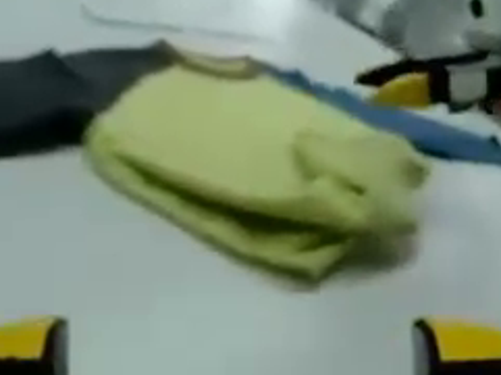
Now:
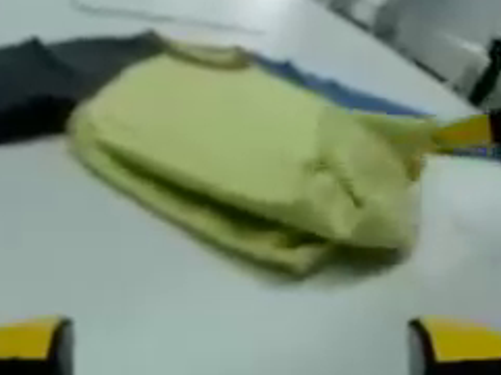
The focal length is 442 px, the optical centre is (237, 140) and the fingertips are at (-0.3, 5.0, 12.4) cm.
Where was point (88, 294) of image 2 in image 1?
[98, 300]
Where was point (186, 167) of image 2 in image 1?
[200, 176]
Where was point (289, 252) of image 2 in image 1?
[302, 258]
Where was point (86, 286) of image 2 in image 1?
[97, 292]
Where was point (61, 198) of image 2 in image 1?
[76, 208]
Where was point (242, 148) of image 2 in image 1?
[254, 157]
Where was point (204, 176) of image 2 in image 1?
[218, 184]
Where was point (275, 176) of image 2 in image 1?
[285, 182]
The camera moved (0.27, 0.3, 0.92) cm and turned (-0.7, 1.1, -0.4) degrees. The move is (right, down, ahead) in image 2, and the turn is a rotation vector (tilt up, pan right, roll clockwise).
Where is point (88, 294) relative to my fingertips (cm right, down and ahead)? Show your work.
Match in image 1: (98, 300)
Lens distortion: too large to triangulate
Depth by eye ≈ 18.5 cm
Right of the camera ≈ -6.8 cm
Down from the camera ≈ 7.0 cm
Offset = (right, down, depth) − fingertips = (-6.8, 7.0, 18.5) − (-0.3, 5.0, 12.4) = (-6.5, 2.0, 6.1) cm
Between the fingers? no
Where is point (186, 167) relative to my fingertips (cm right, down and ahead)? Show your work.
Match in image 1: (200, 176)
Lens distortion: small
Corrected for the turn = (200, 176) rotated by (0.7, -1.1, 0.4) degrees = (191, 170)
Shift in x = 191 − 186 = 5 px, too small to triangulate
Depth by eye ≈ 27.5 cm
Right of the camera = (x − centre x) × depth / focal length = (186 − 237) × 27.5 / 442 = -3.2 cm
Down from the camera = (y − centre y) × depth / focal length = (167 − 140) × 27.5 / 442 = 1.7 cm
Offset = (right, down, depth) − fingertips = (-3.2, 1.7, 27.5) − (-0.3, 5.0, 12.4) = (-2.9, -3.3, 15.1) cm
Between the fingers? no
